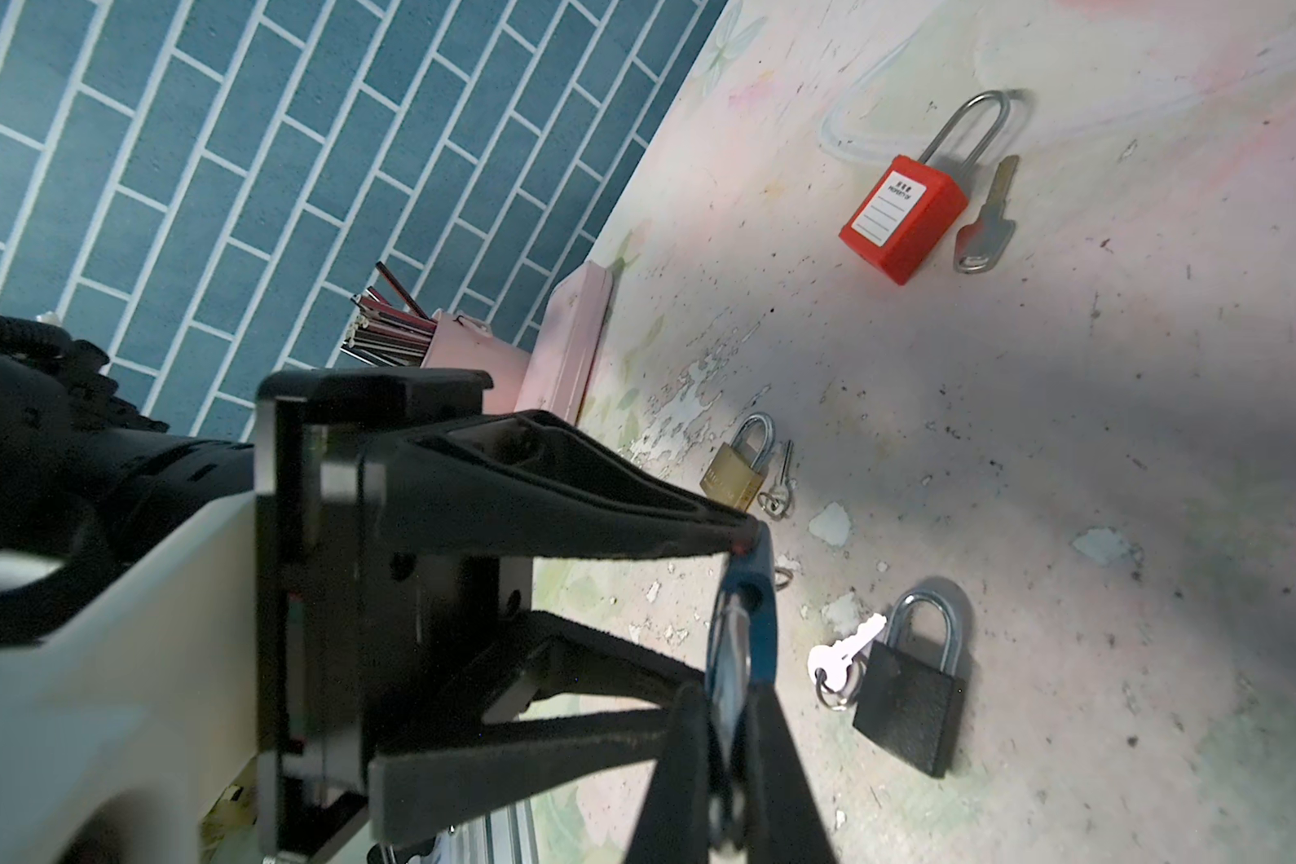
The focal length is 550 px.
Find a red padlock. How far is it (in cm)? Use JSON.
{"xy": [915, 203], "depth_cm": 24.5}
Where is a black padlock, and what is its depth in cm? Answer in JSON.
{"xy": [910, 695], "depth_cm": 17.9}
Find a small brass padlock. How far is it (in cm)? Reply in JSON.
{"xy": [736, 471], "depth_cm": 28.6}
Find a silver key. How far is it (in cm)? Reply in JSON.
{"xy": [774, 499], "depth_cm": 26.9}
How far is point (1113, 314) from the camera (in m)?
0.187
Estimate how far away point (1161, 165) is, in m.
0.193
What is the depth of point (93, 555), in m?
0.127
